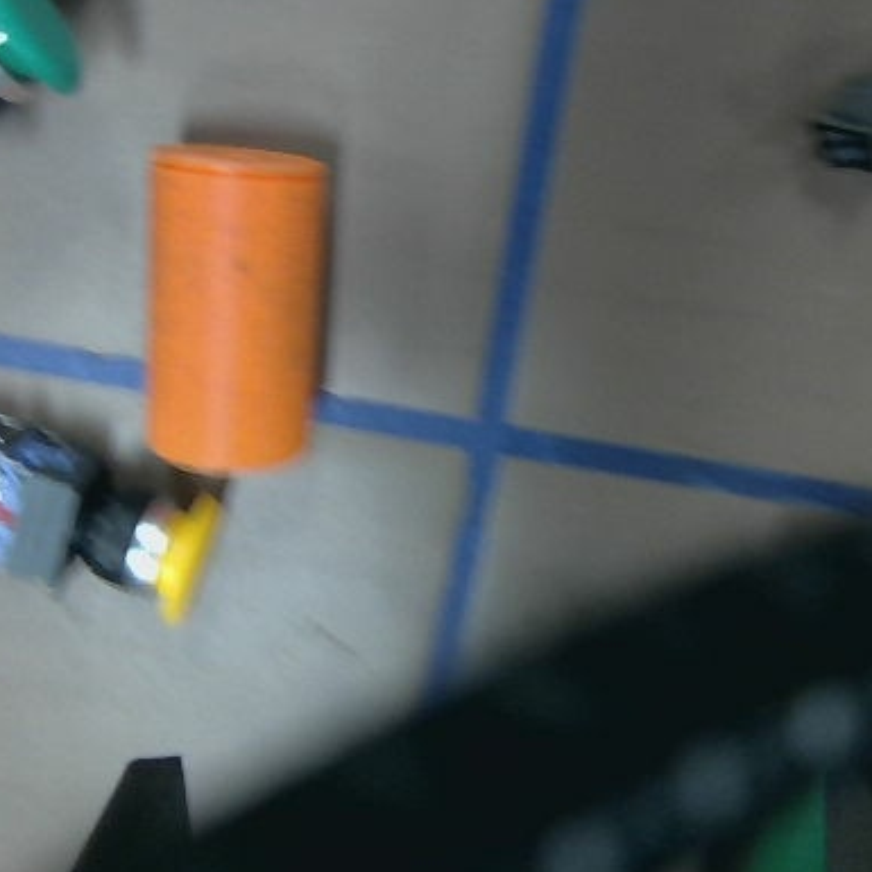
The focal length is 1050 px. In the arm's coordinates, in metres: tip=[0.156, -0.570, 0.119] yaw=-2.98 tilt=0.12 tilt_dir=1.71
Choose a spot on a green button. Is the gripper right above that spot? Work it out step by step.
Green button: pixel (10, 10)
Where the gripper would land: (461, 466)
Gap right in the image ≈ -0.106 m
Gap up in the image ≈ 0.127 m
Image right, in the arm's axes = (cos(yaw), sin(yaw)) = (cos(-2.98), sin(-2.98)) = (-0.987, -0.161)
Image up, in the arm's axes = (-sin(yaw), cos(yaw)) = (0.161, -0.987)
Move = gap right × image right + gap up × image up = -0.106 × (-0.987, -0.161) + 0.127 × (0.161, -0.987) = (0.125, -0.108) m
Target = tip + move = (0.156, -0.570) + (0.125, -0.108) = (0.281, -0.678) m
Length of the move = √(0.125² + (-0.108)²) = 0.165 m
Lined up (within 0.02 m)? 0.165 ≥ 0.02, so no
